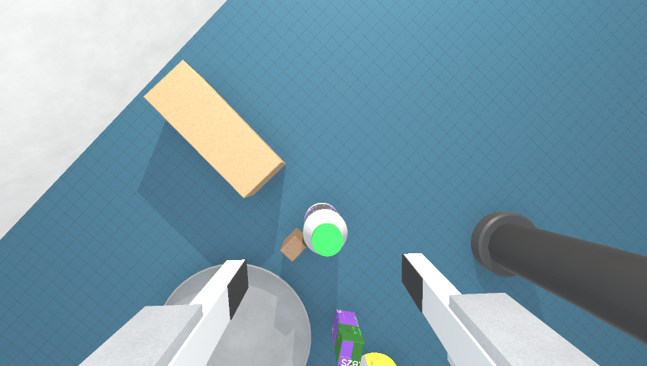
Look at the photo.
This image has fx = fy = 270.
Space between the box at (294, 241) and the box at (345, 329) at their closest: 103 mm
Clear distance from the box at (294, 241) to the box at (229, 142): 73 mm
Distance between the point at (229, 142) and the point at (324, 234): 153 mm
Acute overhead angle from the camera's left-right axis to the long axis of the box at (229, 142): 46 deg
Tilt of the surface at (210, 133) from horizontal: 0 deg
